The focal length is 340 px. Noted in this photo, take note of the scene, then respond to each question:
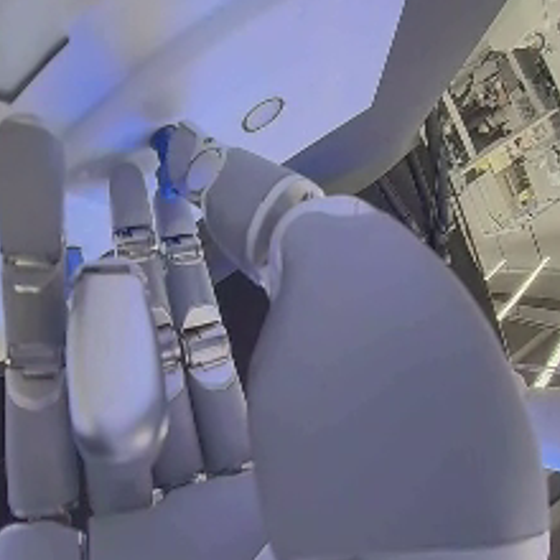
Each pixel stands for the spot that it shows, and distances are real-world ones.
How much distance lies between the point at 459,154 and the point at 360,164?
11.013ft

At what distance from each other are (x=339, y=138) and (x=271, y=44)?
0.17 metres

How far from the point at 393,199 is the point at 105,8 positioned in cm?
67.6

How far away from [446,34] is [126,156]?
0.703 feet

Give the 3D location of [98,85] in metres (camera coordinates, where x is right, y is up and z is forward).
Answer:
(-0.053, 0.045, 0.085)

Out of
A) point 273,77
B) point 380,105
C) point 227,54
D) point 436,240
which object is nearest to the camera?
point 227,54

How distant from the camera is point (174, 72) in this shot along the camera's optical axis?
99mm

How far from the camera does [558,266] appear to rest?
10.772ft

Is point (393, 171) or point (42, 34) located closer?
point (42, 34)

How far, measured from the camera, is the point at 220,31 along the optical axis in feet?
0.31

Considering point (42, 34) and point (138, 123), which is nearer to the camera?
point (42, 34)

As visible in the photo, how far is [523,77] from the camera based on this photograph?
237.6 cm

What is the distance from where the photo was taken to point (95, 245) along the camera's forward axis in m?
0.17

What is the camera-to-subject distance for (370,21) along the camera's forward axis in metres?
0.14

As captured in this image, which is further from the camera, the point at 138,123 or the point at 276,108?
the point at 276,108

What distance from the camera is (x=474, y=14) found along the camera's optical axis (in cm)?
18.9

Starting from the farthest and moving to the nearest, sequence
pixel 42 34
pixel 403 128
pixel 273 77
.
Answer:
pixel 403 128 → pixel 273 77 → pixel 42 34

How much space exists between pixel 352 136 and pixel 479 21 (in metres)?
0.14

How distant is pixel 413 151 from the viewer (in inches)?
28.26

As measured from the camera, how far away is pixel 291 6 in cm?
10.3

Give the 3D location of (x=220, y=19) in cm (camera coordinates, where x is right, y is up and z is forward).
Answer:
(-1.7, 6.2, 9.0)

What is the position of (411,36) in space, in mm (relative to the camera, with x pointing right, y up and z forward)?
(79, 114, 175)
